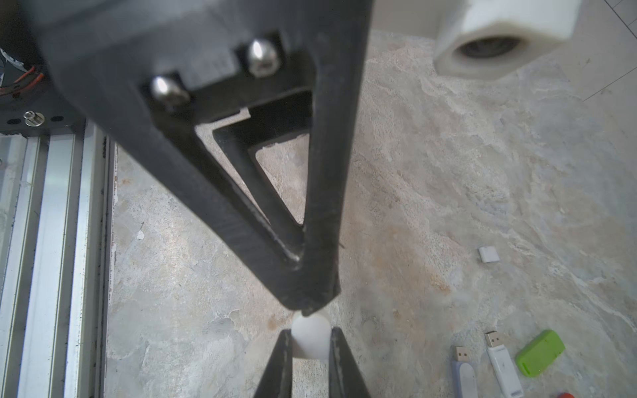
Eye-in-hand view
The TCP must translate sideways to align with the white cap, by 0.21 m right.
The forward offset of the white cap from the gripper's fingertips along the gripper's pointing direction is 0.15 m.
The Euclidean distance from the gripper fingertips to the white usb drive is 0.01 m.
